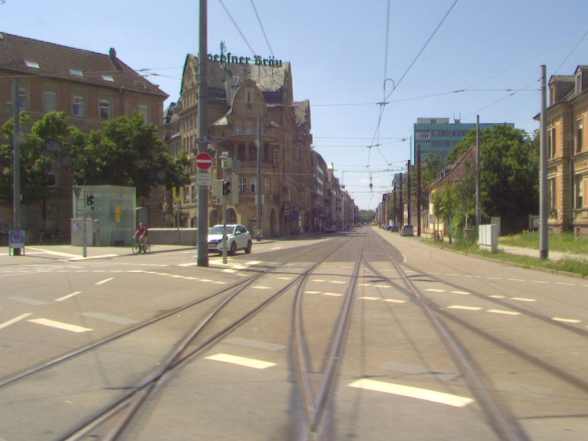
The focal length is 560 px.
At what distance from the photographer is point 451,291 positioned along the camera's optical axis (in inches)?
491

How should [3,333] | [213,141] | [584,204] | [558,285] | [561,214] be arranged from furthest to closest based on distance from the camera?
[213,141] > [561,214] > [584,204] > [558,285] > [3,333]

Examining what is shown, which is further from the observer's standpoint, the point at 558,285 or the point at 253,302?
the point at 558,285

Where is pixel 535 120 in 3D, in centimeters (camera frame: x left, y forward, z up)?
(-2214, 4884, 883)

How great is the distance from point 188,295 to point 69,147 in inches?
1868

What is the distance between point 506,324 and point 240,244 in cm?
2229

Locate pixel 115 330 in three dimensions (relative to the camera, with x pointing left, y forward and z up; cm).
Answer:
(256, 849, -154)

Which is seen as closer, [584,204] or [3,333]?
[3,333]

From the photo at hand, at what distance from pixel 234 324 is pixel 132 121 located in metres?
47.4

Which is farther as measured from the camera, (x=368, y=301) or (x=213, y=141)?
(x=213, y=141)

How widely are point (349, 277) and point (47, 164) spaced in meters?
43.2

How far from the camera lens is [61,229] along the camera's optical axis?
2301 inches

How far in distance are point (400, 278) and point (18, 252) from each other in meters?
23.3

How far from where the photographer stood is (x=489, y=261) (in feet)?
80.9

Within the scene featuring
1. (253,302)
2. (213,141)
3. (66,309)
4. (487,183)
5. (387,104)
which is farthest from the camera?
(213,141)

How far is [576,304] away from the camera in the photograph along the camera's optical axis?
10522 millimetres

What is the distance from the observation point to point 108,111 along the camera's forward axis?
210 ft

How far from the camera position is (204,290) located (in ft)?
44.4

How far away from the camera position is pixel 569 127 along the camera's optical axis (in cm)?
4262

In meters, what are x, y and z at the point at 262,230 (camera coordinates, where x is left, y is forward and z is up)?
(3.22, 60.73, -1.02)

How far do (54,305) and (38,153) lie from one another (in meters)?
44.4

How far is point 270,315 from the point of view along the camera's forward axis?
9673mm

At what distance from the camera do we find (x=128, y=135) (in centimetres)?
5167
